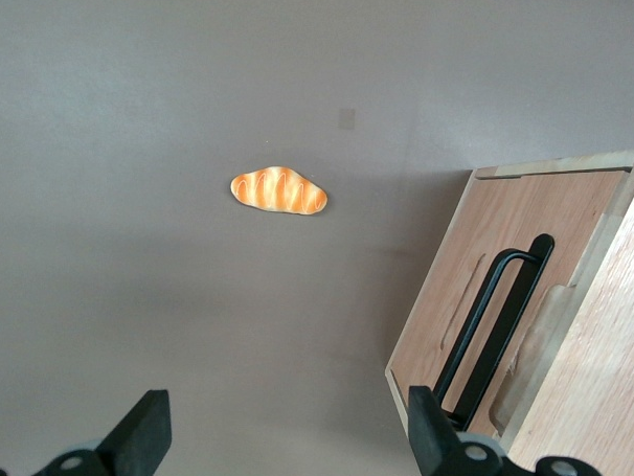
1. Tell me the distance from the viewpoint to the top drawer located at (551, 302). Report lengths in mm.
The top drawer located at (551, 302) sits about 315 mm away.
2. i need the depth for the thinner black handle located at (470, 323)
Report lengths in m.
Depth: 0.370 m.
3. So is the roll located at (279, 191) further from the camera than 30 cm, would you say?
yes
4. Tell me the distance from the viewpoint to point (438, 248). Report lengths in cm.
60.5 cm, roughly.
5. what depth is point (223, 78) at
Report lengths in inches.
Close to 22.6 in.
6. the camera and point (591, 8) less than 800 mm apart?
yes
